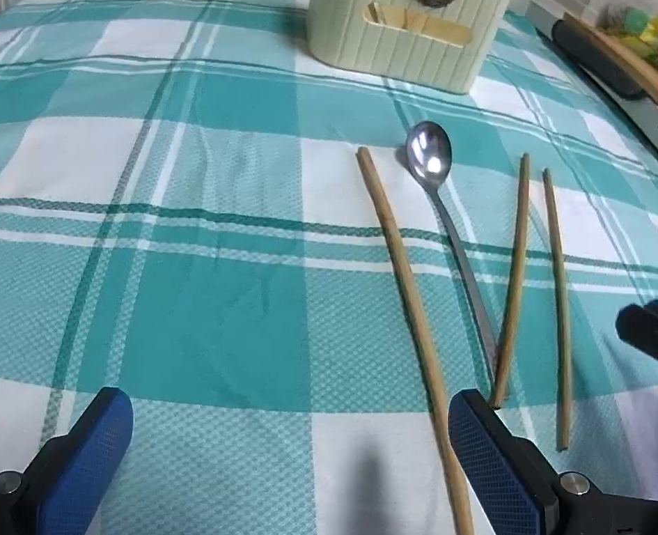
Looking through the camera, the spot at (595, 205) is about 31.5 centimetres away.
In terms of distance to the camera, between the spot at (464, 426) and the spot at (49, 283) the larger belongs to the spot at (49, 283).
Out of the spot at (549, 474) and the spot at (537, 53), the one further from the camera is the spot at (537, 53).
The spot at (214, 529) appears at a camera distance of 11.8 centimetres.
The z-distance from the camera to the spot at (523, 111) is 39.0 centimetres.
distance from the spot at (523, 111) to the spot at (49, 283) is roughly 43.1 centimetres
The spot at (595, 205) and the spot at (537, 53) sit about 41.1 centimetres from each other.
